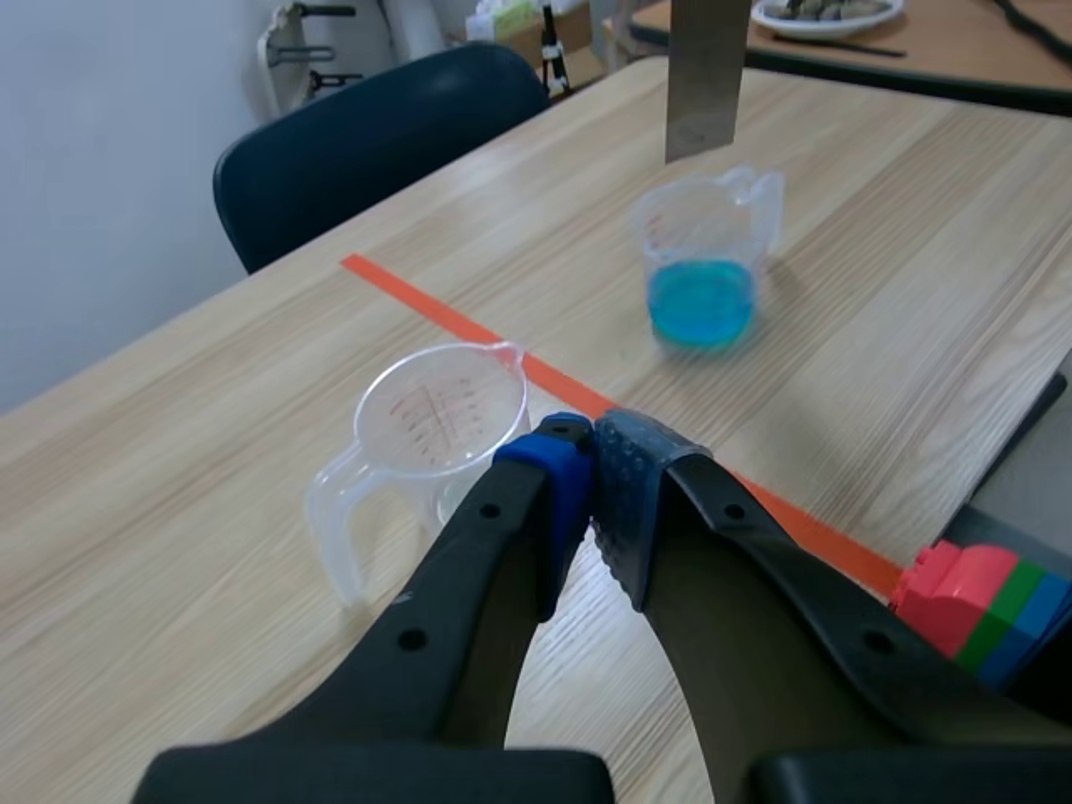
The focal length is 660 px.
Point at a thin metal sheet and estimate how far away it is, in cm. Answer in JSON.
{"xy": [709, 29], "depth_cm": 33.3}
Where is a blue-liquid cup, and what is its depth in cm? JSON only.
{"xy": [709, 230], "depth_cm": 47.4}
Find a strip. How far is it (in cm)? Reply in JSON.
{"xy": [873, 570], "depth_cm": 32.9}
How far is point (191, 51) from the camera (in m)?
1.928
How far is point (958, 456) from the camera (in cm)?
36.7
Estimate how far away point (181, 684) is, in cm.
35.0
